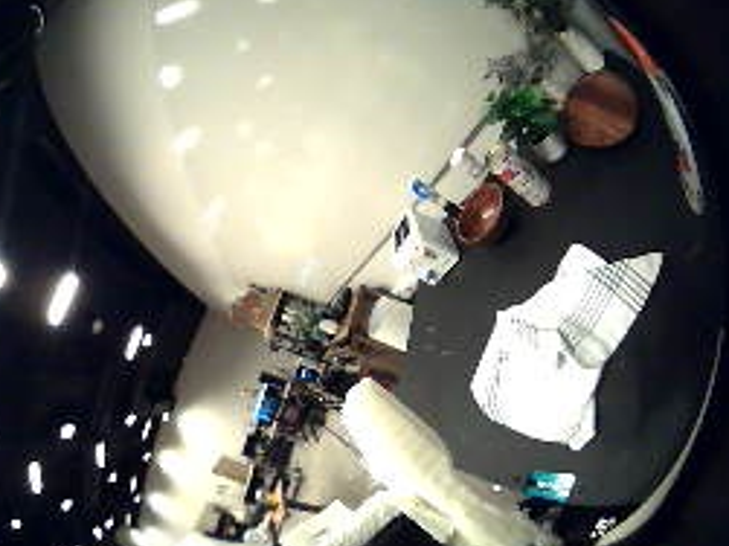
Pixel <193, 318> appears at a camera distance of 481 cm.
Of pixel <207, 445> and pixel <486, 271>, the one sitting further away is pixel <207, 445>.
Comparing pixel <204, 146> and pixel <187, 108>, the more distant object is pixel <204, 146>.
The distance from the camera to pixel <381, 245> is 136 cm.
